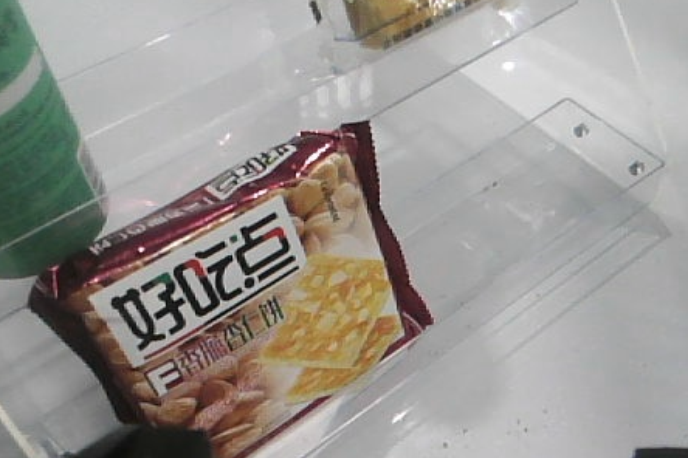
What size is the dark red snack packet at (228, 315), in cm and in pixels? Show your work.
Physical span ~ 13.7 cm
Edges: (104, 389), (386, 223)
Span in the image = sqrt((386 - 104)**2 + (389 - 223)**2) = 327 px
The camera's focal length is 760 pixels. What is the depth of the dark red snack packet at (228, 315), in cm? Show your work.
Depth = focal length * physical span / span in the image = 760 * 13.7 / 327 = 31.8 cm
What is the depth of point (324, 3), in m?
0.355
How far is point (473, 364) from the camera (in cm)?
40.0
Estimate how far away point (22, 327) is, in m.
0.415
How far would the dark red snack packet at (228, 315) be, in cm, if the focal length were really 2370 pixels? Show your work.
Depth = focal length * physical span / span in the image = 2370 * 13.7 / 327 = 99.3 cm
